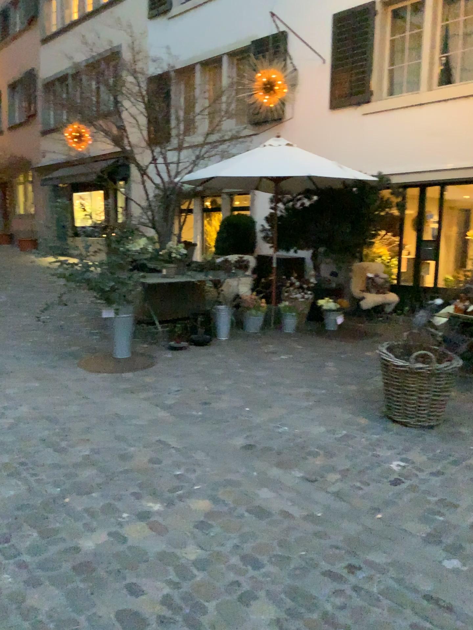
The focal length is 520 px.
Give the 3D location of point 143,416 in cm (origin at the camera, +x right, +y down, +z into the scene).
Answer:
(-65, 75, 364)

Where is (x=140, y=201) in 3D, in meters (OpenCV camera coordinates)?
(-0.87, -0.98, 4.79)

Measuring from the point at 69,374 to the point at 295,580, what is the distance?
300cm

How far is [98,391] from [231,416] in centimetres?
110

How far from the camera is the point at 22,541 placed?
7.03ft

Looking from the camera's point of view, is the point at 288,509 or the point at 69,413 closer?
the point at 288,509

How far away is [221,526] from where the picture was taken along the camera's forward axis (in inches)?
91.6

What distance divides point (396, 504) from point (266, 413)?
1327mm

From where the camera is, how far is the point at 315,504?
261 cm

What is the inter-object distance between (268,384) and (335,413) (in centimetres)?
77

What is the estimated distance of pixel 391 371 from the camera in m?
3.69

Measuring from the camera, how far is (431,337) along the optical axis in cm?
484

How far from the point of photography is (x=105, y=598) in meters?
1.84

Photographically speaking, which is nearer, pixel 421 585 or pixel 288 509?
pixel 421 585

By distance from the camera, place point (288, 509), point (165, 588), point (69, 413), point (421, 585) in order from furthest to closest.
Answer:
point (69, 413)
point (288, 509)
point (421, 585)
point (165, 588)

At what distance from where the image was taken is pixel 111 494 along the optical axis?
100 inches

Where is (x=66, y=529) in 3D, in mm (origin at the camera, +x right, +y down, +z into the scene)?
(-725, 949, 2240)

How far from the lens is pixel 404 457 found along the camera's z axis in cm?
321

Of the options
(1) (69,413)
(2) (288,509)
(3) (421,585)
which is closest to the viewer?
(3) (421,585)

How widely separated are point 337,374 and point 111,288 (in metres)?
2.22

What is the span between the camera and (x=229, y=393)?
4.20 metres

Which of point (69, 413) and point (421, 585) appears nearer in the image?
point (421, 585)

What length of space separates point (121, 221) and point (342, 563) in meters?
3.69
